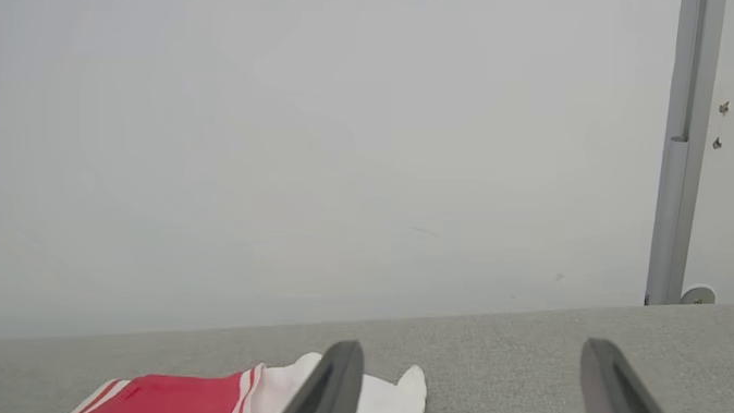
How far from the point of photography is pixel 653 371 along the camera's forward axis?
0.331 m

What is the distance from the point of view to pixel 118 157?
0.587 metres

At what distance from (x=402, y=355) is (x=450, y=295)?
225 millimetres

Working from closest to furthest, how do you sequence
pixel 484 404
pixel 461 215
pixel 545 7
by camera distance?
pixel 484 404
pixel 545 7
pixel 461 215

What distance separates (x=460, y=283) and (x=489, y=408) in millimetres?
279

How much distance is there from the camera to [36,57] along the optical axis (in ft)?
1.840

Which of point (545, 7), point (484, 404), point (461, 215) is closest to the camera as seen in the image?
point (484, 404)

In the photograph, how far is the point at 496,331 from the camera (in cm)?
40.4

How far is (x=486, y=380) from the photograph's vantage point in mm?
344

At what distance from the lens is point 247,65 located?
54.3cm

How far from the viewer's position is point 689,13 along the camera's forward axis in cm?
52.2

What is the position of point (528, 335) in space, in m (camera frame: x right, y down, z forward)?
(0.122, 0.098, 0.392)

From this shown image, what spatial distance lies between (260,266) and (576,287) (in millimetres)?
352

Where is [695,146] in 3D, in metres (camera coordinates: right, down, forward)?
(0.367, -0.070, 0.565)

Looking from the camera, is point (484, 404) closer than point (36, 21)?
Yes

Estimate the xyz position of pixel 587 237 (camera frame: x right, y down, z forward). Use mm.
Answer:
(238, 32, 558)

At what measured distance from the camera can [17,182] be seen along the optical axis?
606 millimetres

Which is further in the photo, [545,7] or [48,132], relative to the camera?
[48,132]

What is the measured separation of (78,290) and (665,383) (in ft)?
1.979

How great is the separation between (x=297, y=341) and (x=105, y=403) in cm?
13.1

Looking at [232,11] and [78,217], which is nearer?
[232,11]

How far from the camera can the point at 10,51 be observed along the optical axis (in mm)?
562

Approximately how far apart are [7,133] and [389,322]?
1.394 ft
